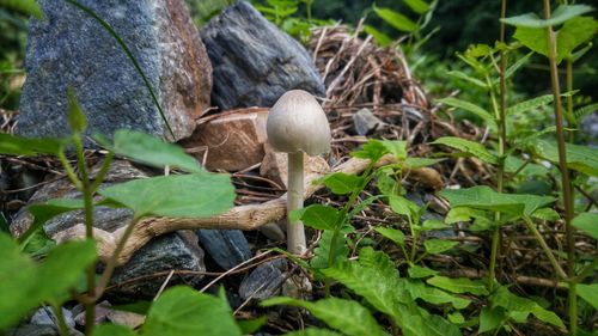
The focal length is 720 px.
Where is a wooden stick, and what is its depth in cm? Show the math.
Location: (220, 220)
Edge pixels: (58, 242), (392, 160)
Span in pixels = sqrt((392 - 58)^2 + (242 - 160)^2) = 344 px
Physical span ≈ 20.8 cm
Distance = focal length * physical span / span in pixels = 720 * 20.8 / 344 = 43.5 cm
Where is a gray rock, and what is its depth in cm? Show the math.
Location: (157, 263)
Edge pixels: (108, 294), (197, 245)
Span in pixels = sqrt((197 - 108)^2 + (294 - 245)^2) = 102 px
Physical span ≈ 6.2 cm
Distance = focal length * physical span / span in pixels = 720 * 6.2 / 102 = 43.8 cm
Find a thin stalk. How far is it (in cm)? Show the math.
Location: (87, 232)
Edge pixels: (78, 134), (92, 330)
Span in pixels = sqrt((92 - 78)^2 + (330 - 134)^2) = 196 px
Physical span ≈ 8.4 cm
Distance = focal length * physical span / span in pixels = 720 * 8.4 / 196 = 30.9 cm
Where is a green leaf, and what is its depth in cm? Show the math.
Location: (175, 195)
Edge pixels: (98, 193), (233, 194)
Span in pixels = sqrt((233 - 98)^2 + (194 - 193)^2) = 135 px
Physical span ≈ 6.0 cm
Distance = focal length * physical span / span in pixels = 720 * 6.0 / 135 = 32.0 cm
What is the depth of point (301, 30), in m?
0.74
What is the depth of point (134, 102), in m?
0.53
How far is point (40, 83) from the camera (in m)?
0.54
